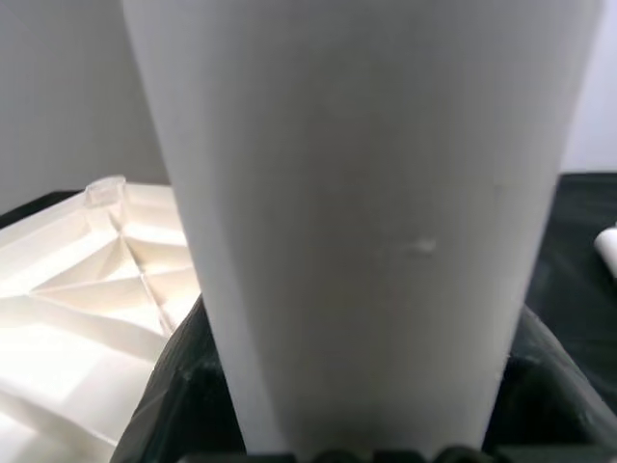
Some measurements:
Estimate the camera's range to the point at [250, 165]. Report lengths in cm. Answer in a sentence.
Its depth is about 4.4 centimetres.
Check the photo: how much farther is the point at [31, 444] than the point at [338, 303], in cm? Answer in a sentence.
The point at [31, 444] is 12.3 centimetres farther back.
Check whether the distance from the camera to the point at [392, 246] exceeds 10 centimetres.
No
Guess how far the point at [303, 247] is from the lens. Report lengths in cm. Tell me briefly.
Somewhere near 4.6 centimetres.
